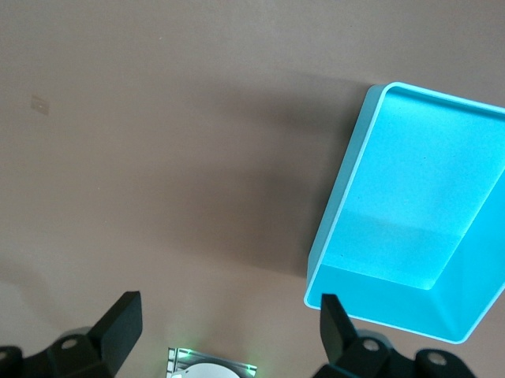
Measured along the approach axis, the fingertips are short of the blue box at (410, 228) by 12.5 in.
Lining my fingers up with the blue box takes a sideways move of 10.4 in to the right.
